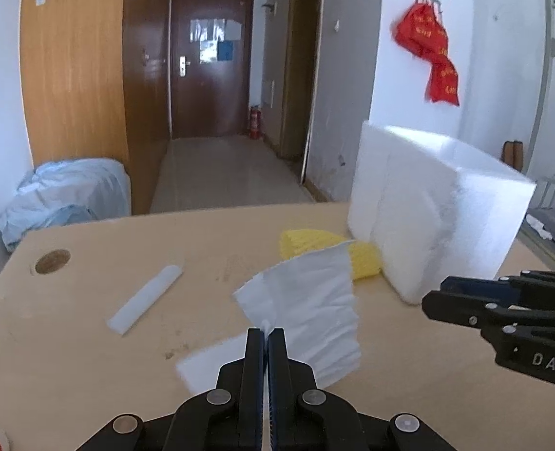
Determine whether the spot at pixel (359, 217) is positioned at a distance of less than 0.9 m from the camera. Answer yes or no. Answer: Yes
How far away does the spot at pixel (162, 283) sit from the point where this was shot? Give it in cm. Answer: 29.9 cm
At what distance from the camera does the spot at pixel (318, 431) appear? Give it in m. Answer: 0.063 m
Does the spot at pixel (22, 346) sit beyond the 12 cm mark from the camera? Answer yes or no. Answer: Yes
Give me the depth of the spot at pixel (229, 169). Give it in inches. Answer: 108.2 in
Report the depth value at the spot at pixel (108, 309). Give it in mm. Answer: 265 mm
